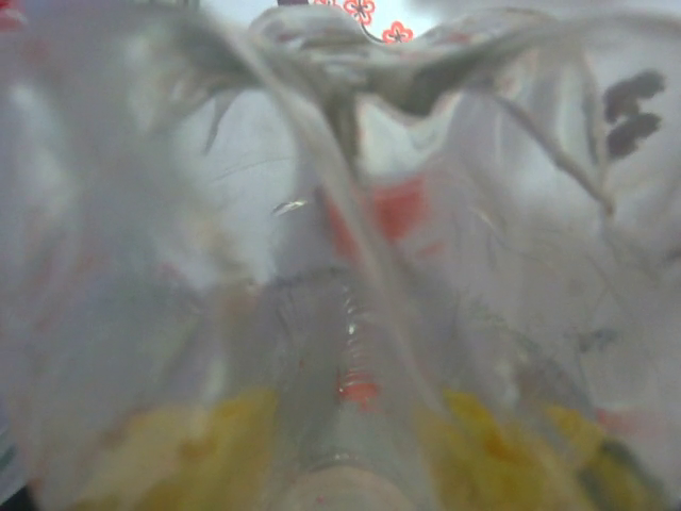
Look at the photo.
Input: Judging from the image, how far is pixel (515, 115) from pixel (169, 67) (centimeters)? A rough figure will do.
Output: about 23 centimeters
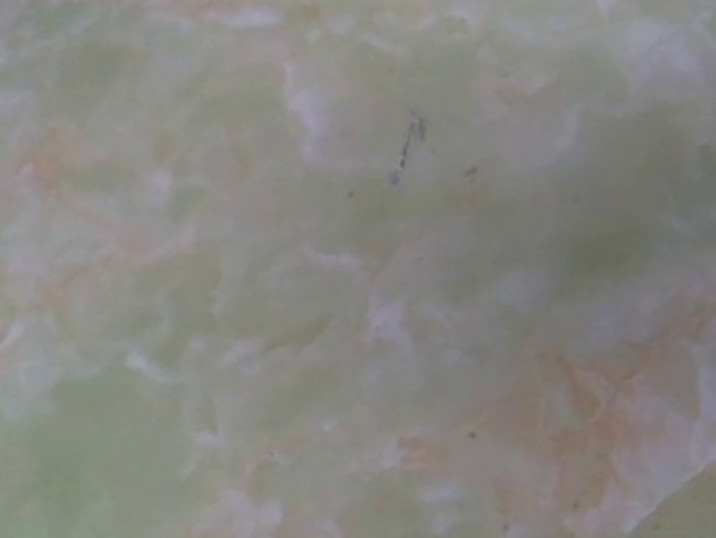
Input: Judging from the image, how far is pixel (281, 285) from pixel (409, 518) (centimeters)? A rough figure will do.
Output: about 8 centimeters
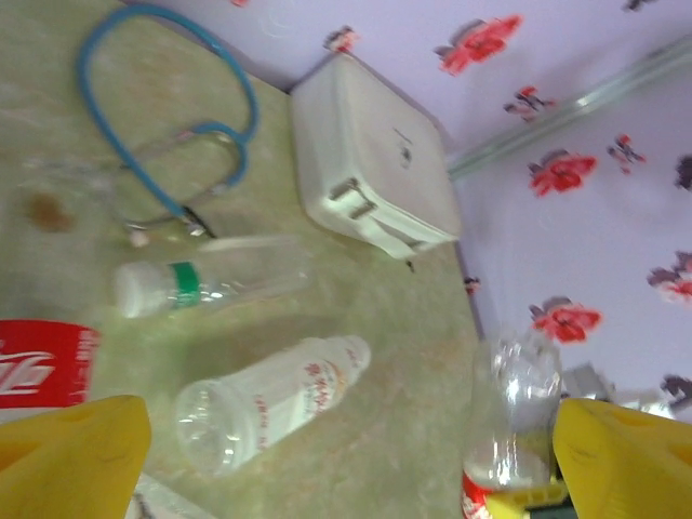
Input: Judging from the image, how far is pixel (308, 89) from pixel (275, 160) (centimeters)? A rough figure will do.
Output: about 12 centimeters
